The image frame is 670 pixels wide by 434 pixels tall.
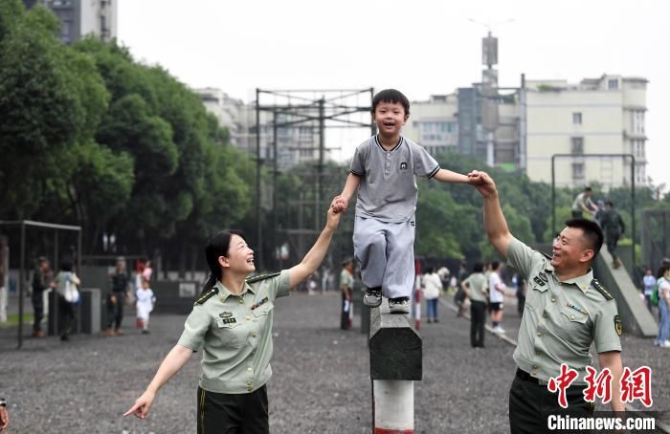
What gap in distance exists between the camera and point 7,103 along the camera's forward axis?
30766mm

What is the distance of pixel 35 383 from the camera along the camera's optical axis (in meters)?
17.3

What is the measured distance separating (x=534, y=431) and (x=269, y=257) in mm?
71021

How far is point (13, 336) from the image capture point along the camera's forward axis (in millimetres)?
28047

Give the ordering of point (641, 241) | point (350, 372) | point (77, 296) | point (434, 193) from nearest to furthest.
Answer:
point (350, 372) → point (77, 296) → point (641, 241) → point (434, 193)

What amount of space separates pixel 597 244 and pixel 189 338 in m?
2.65

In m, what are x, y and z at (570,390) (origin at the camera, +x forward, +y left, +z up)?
(6.40, -1.45, -1.07)

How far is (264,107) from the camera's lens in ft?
123

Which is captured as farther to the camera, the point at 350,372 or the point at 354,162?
the point at 350,372

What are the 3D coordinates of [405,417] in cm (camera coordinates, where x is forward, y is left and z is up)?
(662, -45, -128)

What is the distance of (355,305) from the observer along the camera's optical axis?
37.5 meters

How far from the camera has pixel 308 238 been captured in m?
49.8

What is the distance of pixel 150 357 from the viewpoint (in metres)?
22.0

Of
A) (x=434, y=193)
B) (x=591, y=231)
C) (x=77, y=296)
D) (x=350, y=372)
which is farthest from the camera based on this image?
(x=434, y=193)

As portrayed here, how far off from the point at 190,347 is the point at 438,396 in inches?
373

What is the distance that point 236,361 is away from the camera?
6.64m

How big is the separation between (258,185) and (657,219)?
56.3 ft

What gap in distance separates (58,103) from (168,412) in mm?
19917

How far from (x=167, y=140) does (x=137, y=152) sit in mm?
1590

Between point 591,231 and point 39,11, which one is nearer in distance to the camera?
point 591,231

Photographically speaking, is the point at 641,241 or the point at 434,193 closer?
the point at 641,241

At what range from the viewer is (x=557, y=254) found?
21.7 ft

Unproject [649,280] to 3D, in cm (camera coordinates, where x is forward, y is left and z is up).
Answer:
(3222, -974, -197)
